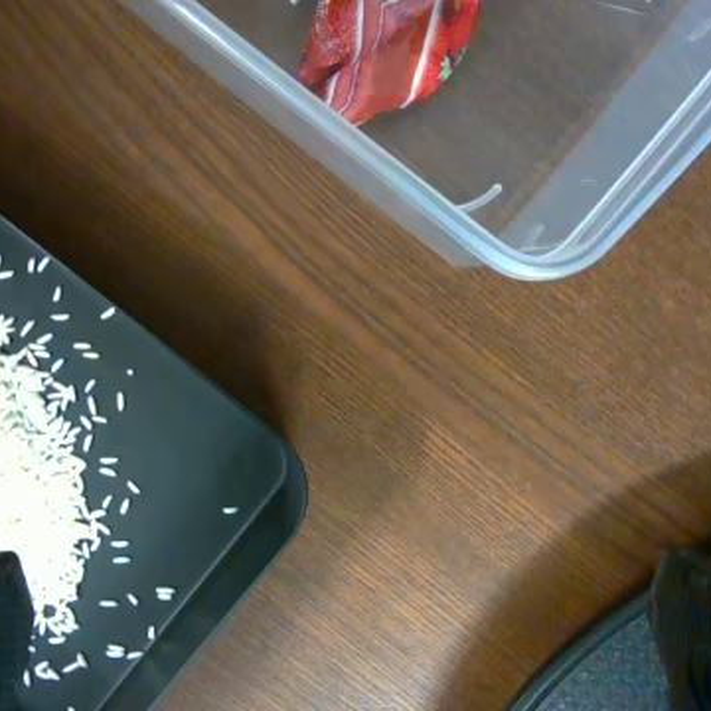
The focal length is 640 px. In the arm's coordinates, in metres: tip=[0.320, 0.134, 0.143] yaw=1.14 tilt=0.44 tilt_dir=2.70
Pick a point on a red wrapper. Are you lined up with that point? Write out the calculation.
Red wrapper: pixel (386, 50)
Going straight down, the gripper lands at: (342, 437)
Error right in the image ≈ 0.013 m
Error up in the image ≈ 0.136 m
Image right, in the arm's axes = (cos(yaw), sin(yaw)) = (cos(1.14), sin(1.14)) = (0.418, 0.909)
Image up, in the arm's axes = (-sin(yaw), cos(yaw)) = (-0.909, 0.418)
Move = error right × image right + error up × image up = 0.013 × (0.418, 0.909) + 0.136 × (-0.909, 0.418) = (-0.118, 0.069) m
Goal = tip + move = (0.320, 0.134) + (-0.118, 0.069) = (0.202, 0.203) m
Length of the move = √((-0.118)² + 0.069²) = 0.137 m
Lined up (within 0.02 m)? 0.137 ≥ 0.02, so no
